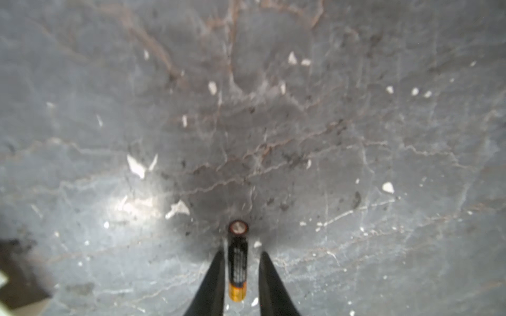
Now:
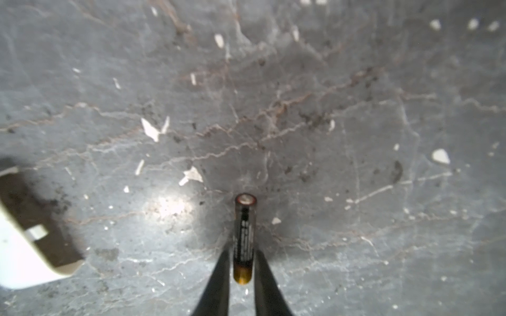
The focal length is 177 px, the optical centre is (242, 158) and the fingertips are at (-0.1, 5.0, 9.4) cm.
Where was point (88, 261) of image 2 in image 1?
[55, 298]
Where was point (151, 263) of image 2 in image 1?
[132, 293]
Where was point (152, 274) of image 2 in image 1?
[131, 303]
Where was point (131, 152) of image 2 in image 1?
[114, 189]
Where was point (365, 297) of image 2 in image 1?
[327, 299]
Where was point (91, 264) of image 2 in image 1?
[60, 301]
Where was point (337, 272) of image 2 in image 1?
[307, 282]
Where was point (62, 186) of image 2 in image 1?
[25, 225]
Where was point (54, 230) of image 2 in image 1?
[14, 271]
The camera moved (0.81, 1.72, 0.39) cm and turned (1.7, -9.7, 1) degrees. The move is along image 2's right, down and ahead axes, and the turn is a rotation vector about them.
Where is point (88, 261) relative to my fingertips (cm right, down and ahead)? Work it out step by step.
In image 1: (55, 298)
Lens distortion: small
With the camera's turn undone = (55, 298) rotated by (-1.7, 9.7, -1) degrees = (108, 289)
Parallax in y = 289 - 261 = 28 px
Pixels from centre = 289 - 158 = 131 px
Depth = (focal length * move down - pixels from centre * move ahead) / parallax = (177 * 1.72 - 131 * 0.39) / 28 = (304.44 - 51.09) / 28 = 253.35 / 28 = 9.0 cm
Right of the camera ~ -7.9 cm
Down from the camera ~ 4.9 cm
From the fingertips = (right, down, depth) - fingertips = (-7.9, 4.9, 9.0) - (-0.1, 5.0, 9.4) = (-7.8, -0.1, -0.4) cm
Is that point where the fingertips would close? no
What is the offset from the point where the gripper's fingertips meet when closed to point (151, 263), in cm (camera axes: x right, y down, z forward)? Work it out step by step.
In image 1: (132, 293)
Lens distortion: small
With the camera's turn undone = (132, 293) rotated by (-1.7, 9.7, -1) degrees = (170, 291)
Parallax in y = 291 - 263 = 28 px
Pixels from centre = 291 - 158 = 133 px
Depth = (focal length * move down - pixels from centre * move ahead) / parallax = (177 * 1.72 - 133 * 0.39) / 28 = (304.44 - 51.87) / 28 = 252.57 / 28 = 9.0 cm
Right of the camera ~ -4.6 cm
Down from the camera ~ 5.0 cm
From the fingertips = (right, down, depth) - fingertips = (-4.6, 5.0, 9.0) - (-0.1, 5.0, 9.4) = (-4.5, 0.0, -0.4) cm
Is that point where the fingertips would close? maybe
